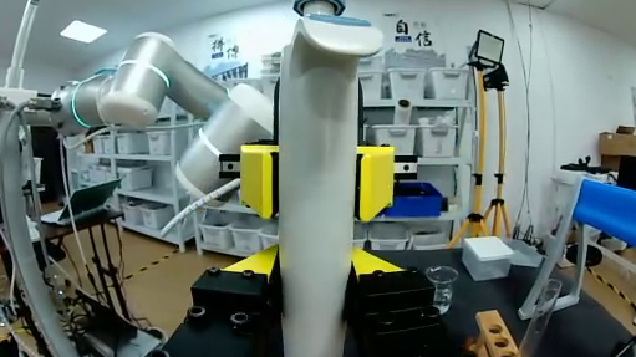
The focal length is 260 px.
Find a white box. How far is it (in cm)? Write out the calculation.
Pixel: (400, 136)
Edge pixels: (376, 140), (415, 140)
Apparent size = 415 - 376 = 39 px
True size ≈ 27.2 cm
Distance from the camera = focal length × true size / apparent size = 260 × 27.2 / 39 = 181.3 cm
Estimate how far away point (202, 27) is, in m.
2.743
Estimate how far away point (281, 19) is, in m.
2.519
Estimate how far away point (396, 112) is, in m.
1.667
